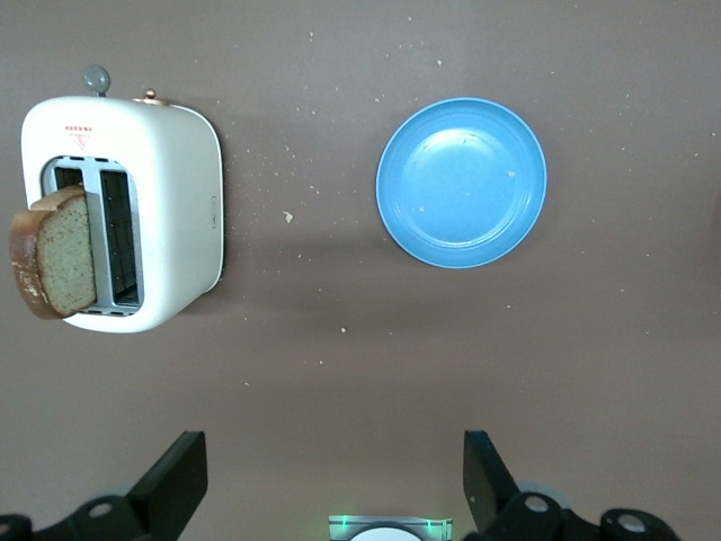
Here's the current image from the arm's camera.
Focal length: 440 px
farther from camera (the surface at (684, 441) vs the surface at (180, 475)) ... surface at (684, 441)
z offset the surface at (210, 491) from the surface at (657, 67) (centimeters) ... 19.3
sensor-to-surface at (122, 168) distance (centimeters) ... 38.6
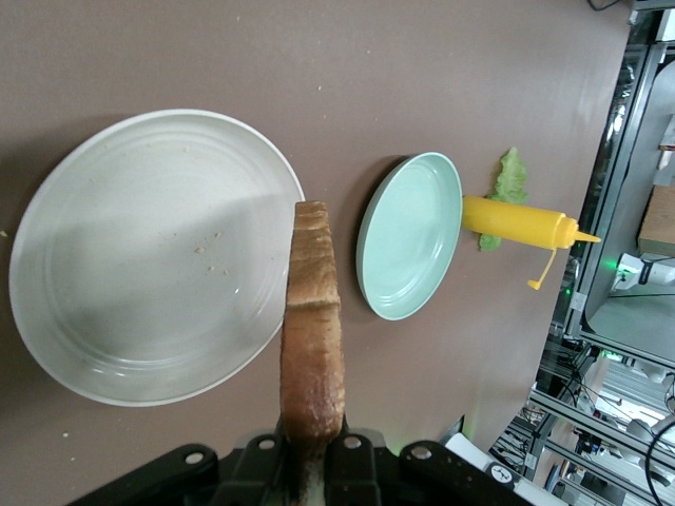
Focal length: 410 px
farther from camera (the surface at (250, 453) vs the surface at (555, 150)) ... surface at (555, 150)
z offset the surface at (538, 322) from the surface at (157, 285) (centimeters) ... 95.0
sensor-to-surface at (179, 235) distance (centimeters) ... 28.4
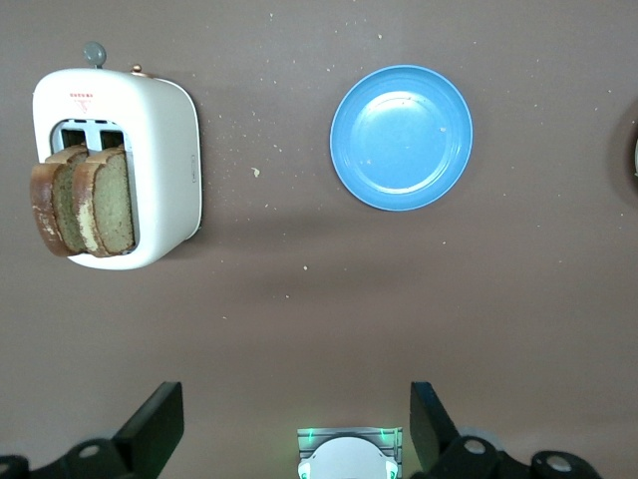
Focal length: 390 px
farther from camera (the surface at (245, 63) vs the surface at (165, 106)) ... surface at (245, 63)
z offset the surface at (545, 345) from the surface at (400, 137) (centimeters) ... 10.5
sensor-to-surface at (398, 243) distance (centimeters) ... 60.8
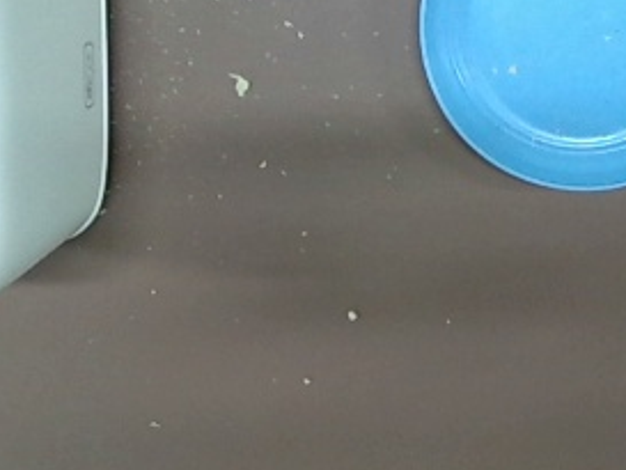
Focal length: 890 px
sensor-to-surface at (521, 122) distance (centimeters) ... 53.2
